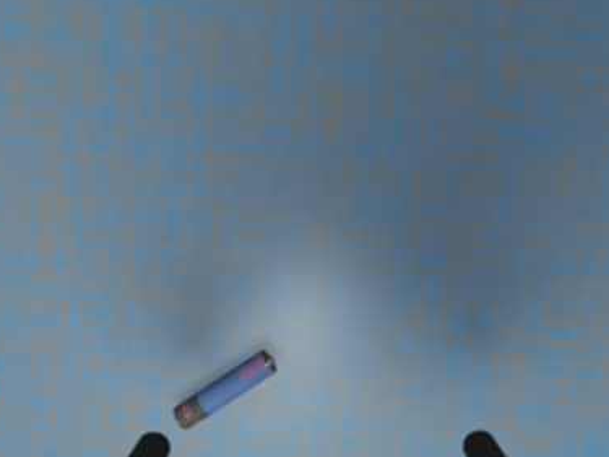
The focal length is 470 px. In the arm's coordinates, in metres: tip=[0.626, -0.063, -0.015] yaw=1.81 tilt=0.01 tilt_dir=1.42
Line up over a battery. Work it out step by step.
Battery: pixel (224, 389)
Going straight down, the gripper lands at: (315, 385)
Gap right in the image: about -0.034 m
Gap up in the image: about 0.003 m
Image right, in the arm's axes = (cos(yaw), sin(yaw)) = (cos(1.81), sin(1.81)) = (-0.237, 0.972)
Image up, in the arm's axes = (-sin(yaw), cos(yaw)) = (-0.972, -0.237)
Move = gap right * image right + gap up * image up = -0.034 * (-0.237, 0.972) + 0.003 * (-0.972, -0.237) = (0.005, -0.034) m
Goal = tip + move = (0.626, -0.063) + (0.005, -0.034) = (0.631, -0.097) m
Length of the move = sqrt(0.005^2 + (-0.034)^2) = 0.034 m
Lined up already (within 0.02 m)? 0.034 >= 0.02, so no
